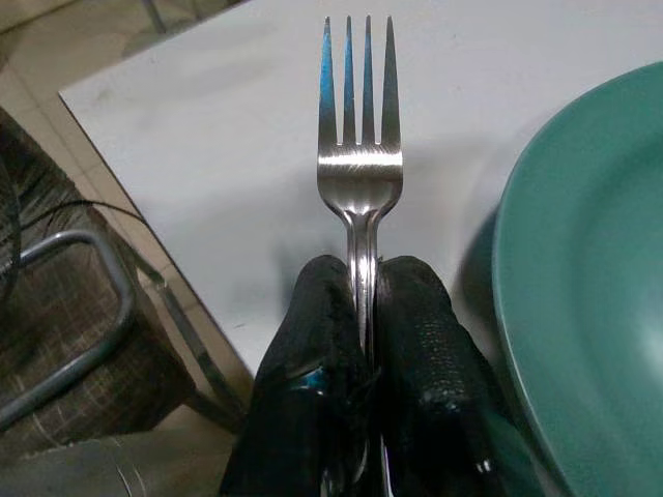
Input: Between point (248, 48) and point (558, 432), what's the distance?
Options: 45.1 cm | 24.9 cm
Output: 24.9 cm
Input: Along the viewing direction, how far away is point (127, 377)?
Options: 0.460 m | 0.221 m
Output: 0.460 m
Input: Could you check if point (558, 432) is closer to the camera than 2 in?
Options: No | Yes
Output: No
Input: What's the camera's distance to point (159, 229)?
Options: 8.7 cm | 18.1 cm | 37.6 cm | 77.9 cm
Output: 18.1 cm
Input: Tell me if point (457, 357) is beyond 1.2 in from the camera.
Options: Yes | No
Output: Yes
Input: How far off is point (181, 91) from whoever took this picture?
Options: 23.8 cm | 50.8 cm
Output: 23.8 cm
